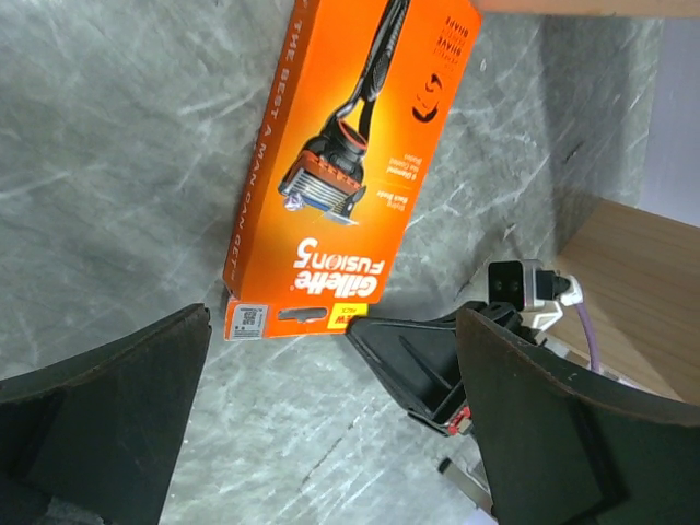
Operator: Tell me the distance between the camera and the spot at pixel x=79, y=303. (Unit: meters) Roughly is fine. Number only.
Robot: 0.19
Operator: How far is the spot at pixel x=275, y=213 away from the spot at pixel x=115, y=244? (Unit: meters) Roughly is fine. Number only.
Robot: 0.07
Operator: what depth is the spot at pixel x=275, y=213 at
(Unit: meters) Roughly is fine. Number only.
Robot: 0.21
